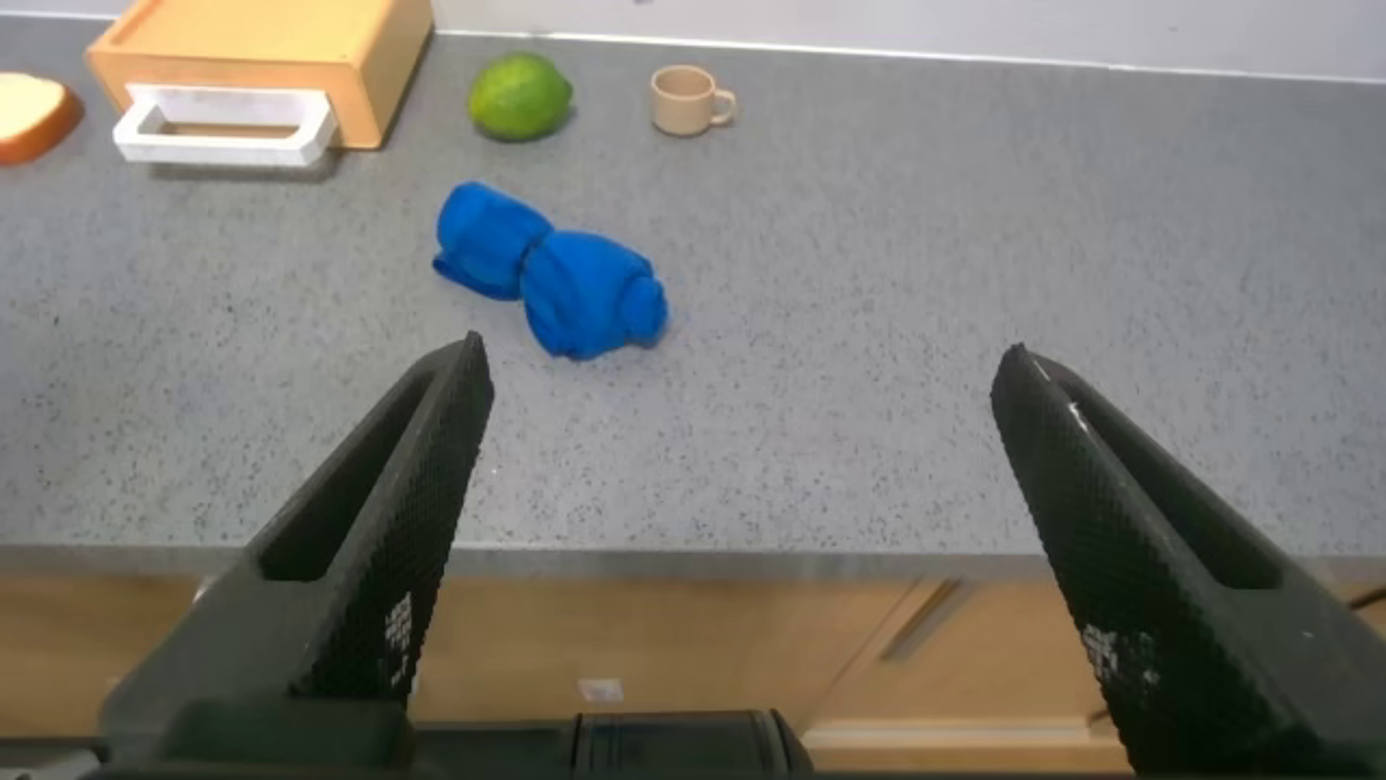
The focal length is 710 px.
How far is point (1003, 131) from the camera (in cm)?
65.3
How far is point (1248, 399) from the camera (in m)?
0.47
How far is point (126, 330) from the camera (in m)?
0.46
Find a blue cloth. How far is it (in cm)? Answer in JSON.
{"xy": [590, 289], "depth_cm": 44.0}
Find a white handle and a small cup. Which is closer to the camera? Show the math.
White handle: pixel (165, 105), depth ~ 54.1 cm
Small cup: pixel (685, 94), depth ~ 62.2 cm
Compare the depths: 54.1 < 62.2
Answer: white handle
